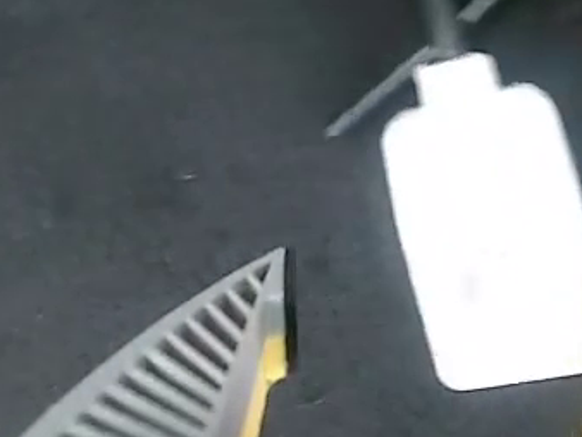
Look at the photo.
distance from camera to pixel (193, 202) (cm)	15.3
pixel (16, 405) depth from viewpoint (cm)	17.7
pixel (78, 210) depth value (cm)	15.6
pixel (9, 105) camera distance (cm)	14.9
pixel (345, 396) observed depth (cm)	16.8
